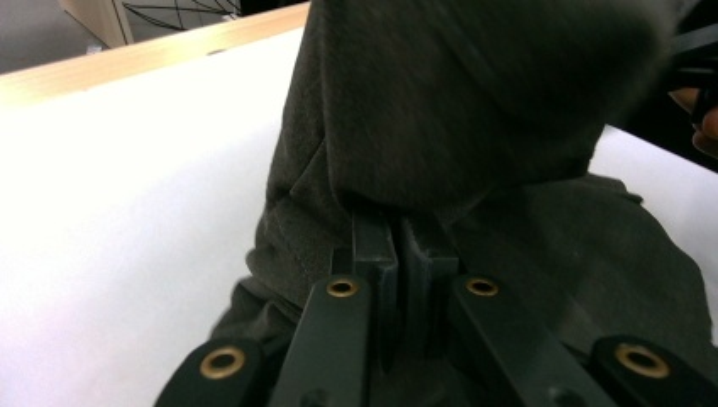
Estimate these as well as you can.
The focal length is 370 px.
[INFO] the point at <117, 292> distance from viewpoint: 8.5 inches
[INFO] further back: the point at <388, 80> or the point at <292, 63>: the point at <292, 63>
[INFO] the point at <176, 133> observed depth: 12.3 inches
[INFO] Euclidean the point at <117, 292>–the point at <143, 353>: 1.7 inches
